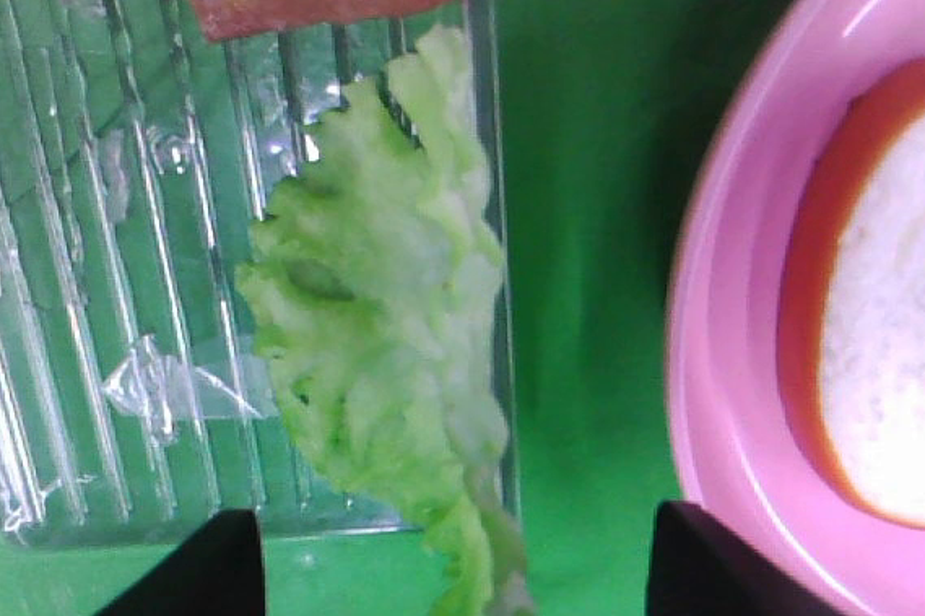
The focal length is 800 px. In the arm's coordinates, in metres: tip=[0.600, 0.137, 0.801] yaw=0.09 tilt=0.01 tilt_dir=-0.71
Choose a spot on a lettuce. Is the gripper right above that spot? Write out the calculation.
Lettuce: at (369, 283)
Where the gripper would land: (444, 395)
Gap right in the image ~ -0.017 m
Gap up in the image ~ 0.024 m
Image right, in the arm's axes = (cos(yaw), sin(yaw)) = (cos(0.09), sin(0.09)) = (0.996, 0.090)
Image up, in the arm's axes = (-sin(yaw), cos(yaw)) = (-0.090, 0.996)
Move = gap right * image right + gap up * image up = -0.017 * (0.996, 0.090) + 0.024 * (-0.090, 0.996) = (-0.019, 0.022) m
Target = tip + move = (0.600, 0.137) + (-0.019, 0.022) = (0.581, 0.159) m
Distance to move = sqrt((-0.019)**2 + 0.022**2) = 0.029 m
Lined up (within 0.02 m)? 0.029 >= 0.02, so no
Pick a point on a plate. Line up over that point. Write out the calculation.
Plate: at (901, 582)
Where the gripper would land: (444, 395)
Gap right in the image ~ 0.107 m
Gap up in the image ~ -0.043 m
Image right, in the arm's axes = (cos(yaw), sin(yaw)) = (cos(0.09), sin(0.09)) = (0.996, 0.090)
Image up, in the arm's axes = (-sin(yaw), cos(yaw)) = (-0.090, 0.996)
Move = gap right * image right + gap up * image up = 0.107 * (0.996, 0.090) + (-0.043) * (-0.090, 0.996) = (0.110, -0.033) m
Target = tip + move = (0.600, 0.137) + (0.110, -0.033) = (0.710, 0.104) m
Distance to move = sqrt(0.110**2 + (-0.033)**2) = 0.115 m
Lined up to begin with (within 0.02 m)? 0.115 >= 0.02, so no
